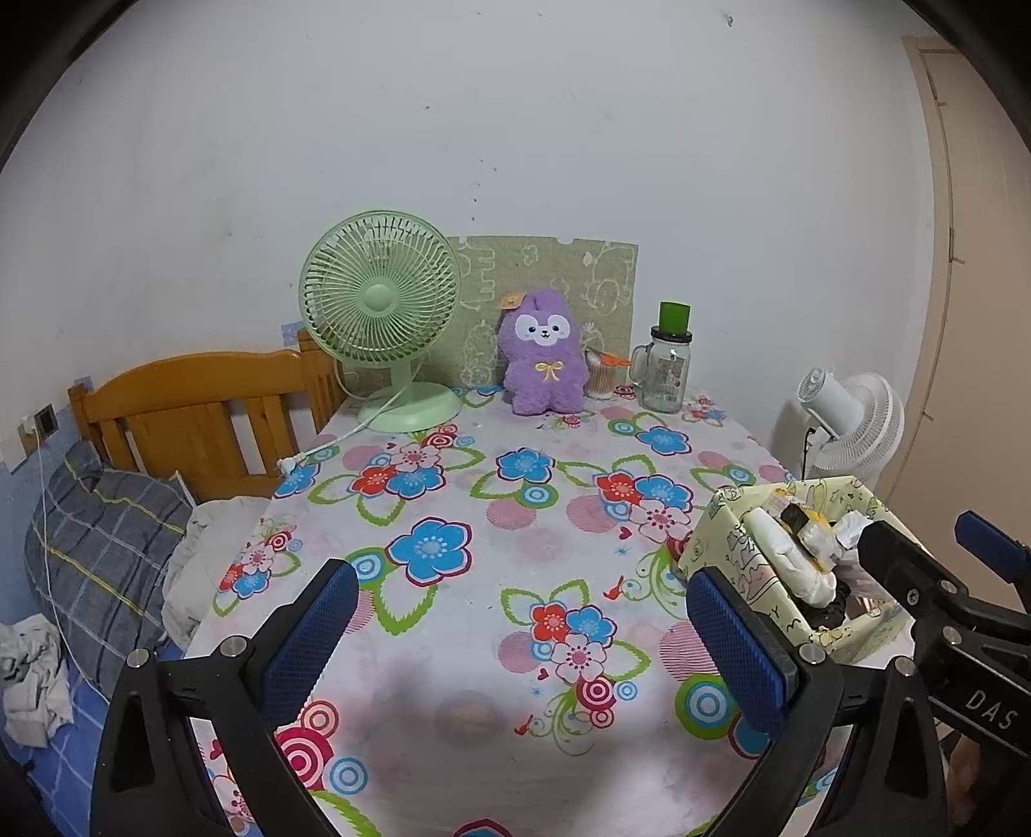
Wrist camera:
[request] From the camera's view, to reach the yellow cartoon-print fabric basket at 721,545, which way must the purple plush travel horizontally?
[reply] Right
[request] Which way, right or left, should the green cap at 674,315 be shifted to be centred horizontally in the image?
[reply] Left
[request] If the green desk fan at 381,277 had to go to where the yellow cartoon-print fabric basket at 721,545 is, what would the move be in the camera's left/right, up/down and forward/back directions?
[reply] 32.3 cm right / 28.5 cm down / 17.1 cm back
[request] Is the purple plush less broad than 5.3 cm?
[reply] No
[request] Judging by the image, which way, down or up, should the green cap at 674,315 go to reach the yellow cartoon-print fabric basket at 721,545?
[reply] Down
